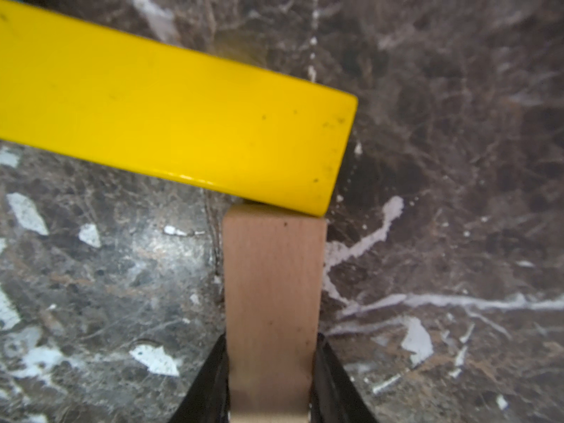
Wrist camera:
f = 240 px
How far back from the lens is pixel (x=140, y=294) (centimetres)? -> 8.7 cm
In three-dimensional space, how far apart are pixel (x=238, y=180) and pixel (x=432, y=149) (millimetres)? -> 62 mm
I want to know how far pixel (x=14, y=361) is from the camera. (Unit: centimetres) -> 9.2 cm
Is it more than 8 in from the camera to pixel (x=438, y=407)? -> no
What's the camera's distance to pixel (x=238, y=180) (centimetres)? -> 6.2 cm
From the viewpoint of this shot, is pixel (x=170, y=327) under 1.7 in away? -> no
